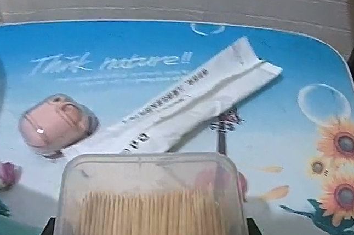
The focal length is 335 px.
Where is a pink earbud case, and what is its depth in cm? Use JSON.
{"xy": [57, 119], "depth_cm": 22.9}
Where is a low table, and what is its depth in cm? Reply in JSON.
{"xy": [341, 226], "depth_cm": 19.0}
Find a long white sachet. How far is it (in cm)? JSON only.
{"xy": [193, 103], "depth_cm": 24.6}
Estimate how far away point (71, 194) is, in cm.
11.3
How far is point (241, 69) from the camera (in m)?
0.27
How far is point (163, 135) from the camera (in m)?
0.23
